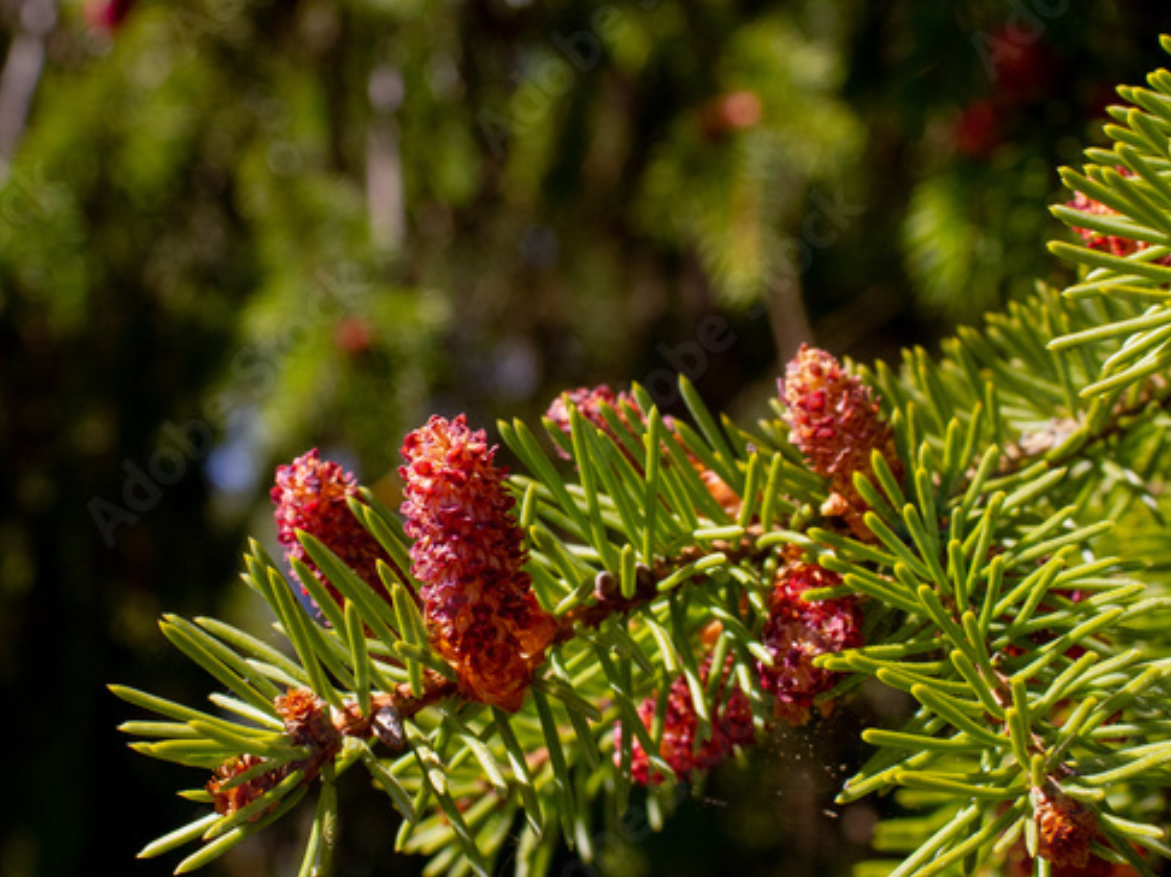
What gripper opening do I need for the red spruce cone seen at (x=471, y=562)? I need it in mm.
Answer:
9 mm
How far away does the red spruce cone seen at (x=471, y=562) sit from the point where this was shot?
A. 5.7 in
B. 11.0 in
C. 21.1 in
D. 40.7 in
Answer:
A
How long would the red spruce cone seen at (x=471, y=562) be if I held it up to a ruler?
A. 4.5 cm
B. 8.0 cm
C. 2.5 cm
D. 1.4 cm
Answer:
C
